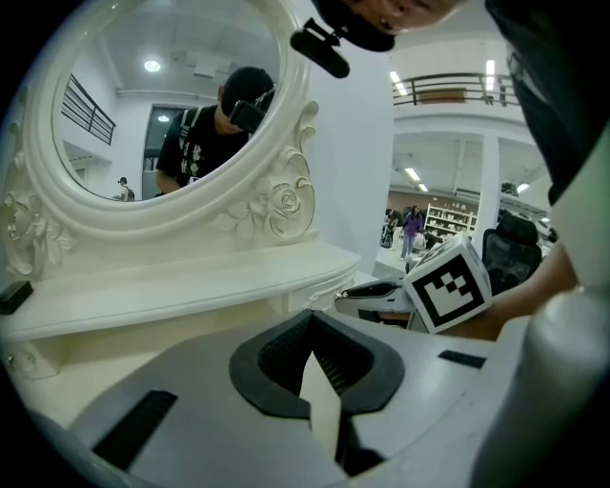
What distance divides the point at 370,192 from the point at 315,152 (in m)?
0.319

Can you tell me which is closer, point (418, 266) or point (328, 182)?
point (418, 266)

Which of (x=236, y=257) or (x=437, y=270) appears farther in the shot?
(x=236, y=257)

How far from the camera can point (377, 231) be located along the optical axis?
0.667 metres

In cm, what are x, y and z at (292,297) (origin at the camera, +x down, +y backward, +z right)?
(7.9, -20.0, -2.3)

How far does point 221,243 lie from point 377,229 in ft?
2.171

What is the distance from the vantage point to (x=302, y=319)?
0.091m

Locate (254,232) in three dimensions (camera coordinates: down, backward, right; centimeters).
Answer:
(-2.1, -25.1, -9.8)

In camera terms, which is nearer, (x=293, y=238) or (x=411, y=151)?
(x=293, y=238)

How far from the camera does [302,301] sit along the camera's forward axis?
8.24 inches

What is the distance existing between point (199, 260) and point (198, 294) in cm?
9.5

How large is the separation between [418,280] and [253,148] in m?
0.270

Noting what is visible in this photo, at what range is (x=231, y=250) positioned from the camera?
23.2 cm

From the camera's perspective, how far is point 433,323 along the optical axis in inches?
3.77

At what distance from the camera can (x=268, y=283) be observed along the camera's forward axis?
16.4 cm

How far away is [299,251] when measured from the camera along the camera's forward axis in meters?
0.284

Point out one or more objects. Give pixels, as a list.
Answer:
- mirror (143,104)

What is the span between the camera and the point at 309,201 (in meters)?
0.304
